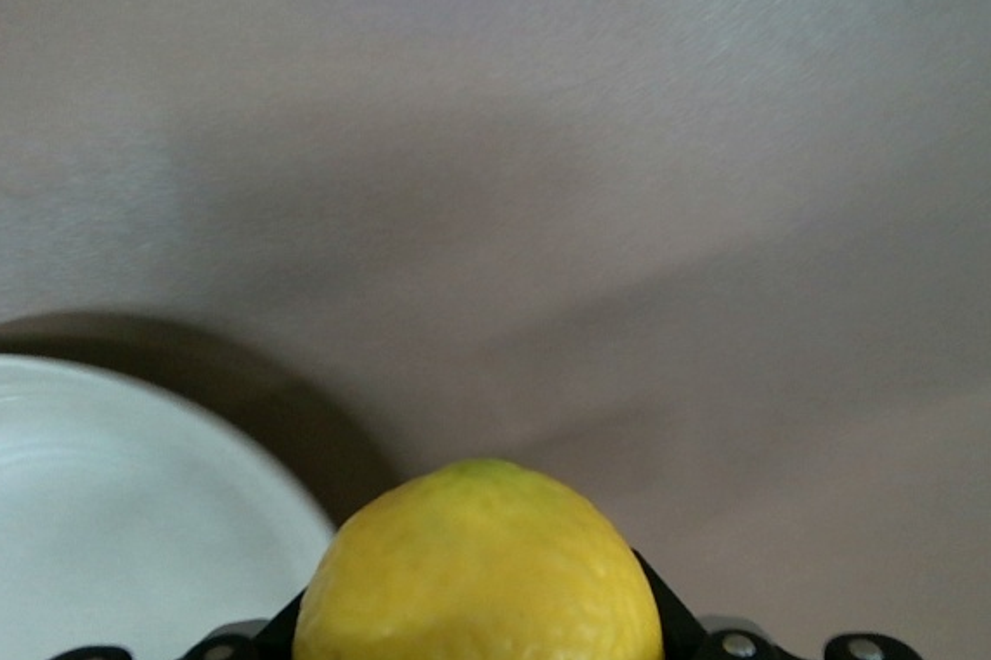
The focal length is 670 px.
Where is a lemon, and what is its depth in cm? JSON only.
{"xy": [477, 603], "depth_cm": 9.4}
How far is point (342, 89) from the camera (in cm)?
18.4
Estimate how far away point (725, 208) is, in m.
0.197
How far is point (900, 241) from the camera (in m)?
0.201
